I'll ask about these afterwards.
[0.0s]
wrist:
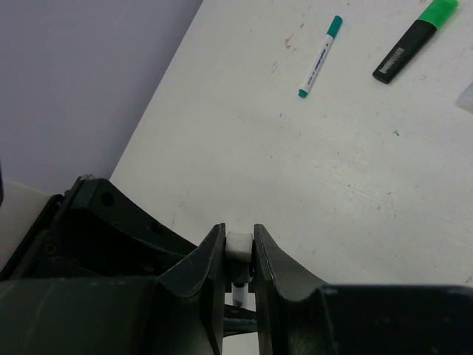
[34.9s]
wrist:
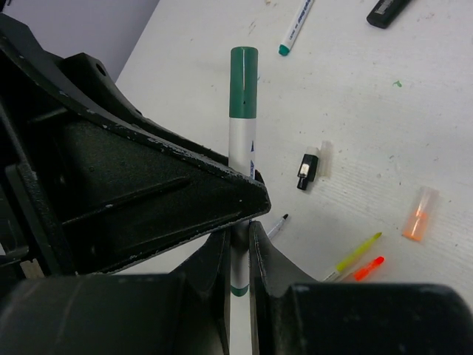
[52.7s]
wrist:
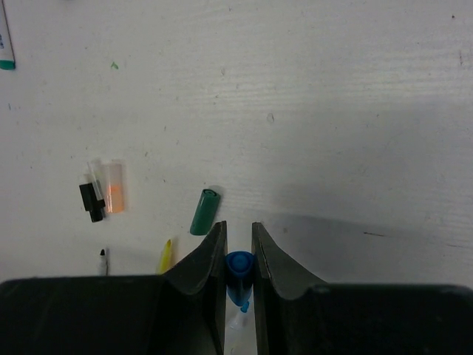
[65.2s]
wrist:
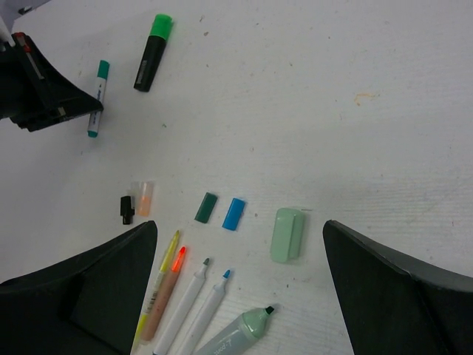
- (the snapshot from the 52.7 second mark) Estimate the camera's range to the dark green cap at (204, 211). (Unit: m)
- 0.187 meters.
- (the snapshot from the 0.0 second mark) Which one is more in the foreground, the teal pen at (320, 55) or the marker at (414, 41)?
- The marker.
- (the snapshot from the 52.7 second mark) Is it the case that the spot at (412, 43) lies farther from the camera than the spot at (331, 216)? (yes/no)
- No.
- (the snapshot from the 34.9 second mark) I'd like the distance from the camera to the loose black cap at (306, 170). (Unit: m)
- 0.268 meters.
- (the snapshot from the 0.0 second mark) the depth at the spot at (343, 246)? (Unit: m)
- 0.321 meters.
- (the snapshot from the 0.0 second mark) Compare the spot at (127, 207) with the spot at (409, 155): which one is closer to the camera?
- The spot at (127, 207).
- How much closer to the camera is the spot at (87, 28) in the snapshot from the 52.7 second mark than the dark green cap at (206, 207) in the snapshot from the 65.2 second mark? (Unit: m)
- 0.075 meters.
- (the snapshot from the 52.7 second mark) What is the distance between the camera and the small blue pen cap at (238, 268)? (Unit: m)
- 0.116 meters.
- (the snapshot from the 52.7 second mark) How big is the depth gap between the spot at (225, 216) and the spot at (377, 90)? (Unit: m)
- 0.053 meters.
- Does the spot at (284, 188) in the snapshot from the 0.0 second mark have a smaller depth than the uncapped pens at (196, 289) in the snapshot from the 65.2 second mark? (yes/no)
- No.
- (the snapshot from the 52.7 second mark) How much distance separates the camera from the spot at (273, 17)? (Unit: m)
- 0.152 meters.
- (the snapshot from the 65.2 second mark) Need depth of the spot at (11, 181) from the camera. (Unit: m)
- 0.509 meters.
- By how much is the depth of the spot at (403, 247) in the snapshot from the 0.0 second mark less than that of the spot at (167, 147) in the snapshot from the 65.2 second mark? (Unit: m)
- 0.059 meters.
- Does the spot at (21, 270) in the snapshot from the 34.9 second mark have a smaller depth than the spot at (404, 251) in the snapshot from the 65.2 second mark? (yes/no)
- Yes.
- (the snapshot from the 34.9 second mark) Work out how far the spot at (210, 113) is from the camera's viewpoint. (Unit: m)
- 0.387 meters.
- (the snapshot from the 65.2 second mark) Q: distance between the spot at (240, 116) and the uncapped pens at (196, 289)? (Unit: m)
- 0.179 meters.
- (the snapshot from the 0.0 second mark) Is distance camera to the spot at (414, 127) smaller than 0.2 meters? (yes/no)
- No.
